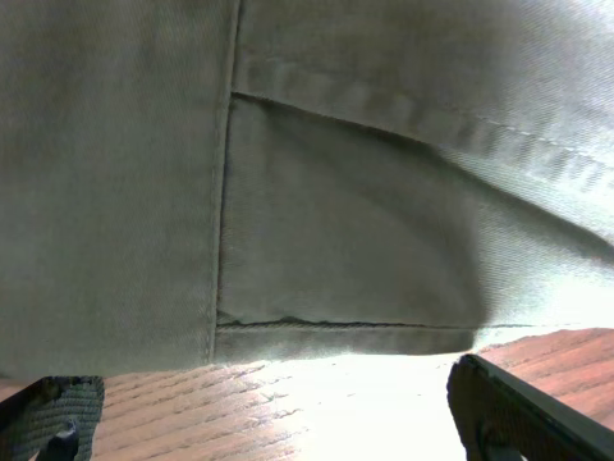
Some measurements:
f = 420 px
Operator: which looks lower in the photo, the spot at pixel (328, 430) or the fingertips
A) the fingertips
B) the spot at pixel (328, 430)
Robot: B) the spot at pixel (328, 430)
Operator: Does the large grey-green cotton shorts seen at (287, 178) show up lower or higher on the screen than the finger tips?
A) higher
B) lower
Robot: A) higher
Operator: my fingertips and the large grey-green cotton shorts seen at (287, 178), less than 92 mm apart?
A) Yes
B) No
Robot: A) Yes
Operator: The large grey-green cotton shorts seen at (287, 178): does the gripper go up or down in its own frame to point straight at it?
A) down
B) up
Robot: B) up
